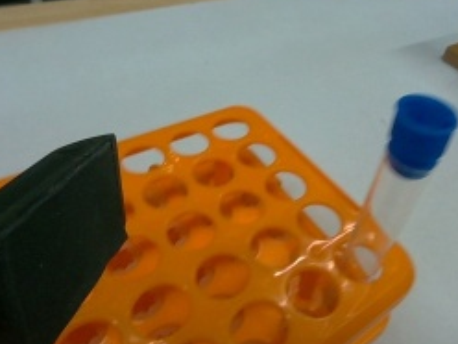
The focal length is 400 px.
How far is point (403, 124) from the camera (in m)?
0.102
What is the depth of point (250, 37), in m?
0.377
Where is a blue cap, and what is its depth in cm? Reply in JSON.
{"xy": [425, 117], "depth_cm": 10.4}
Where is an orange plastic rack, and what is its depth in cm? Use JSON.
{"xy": [222, 283], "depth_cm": 14.1}
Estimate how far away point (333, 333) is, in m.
0.128
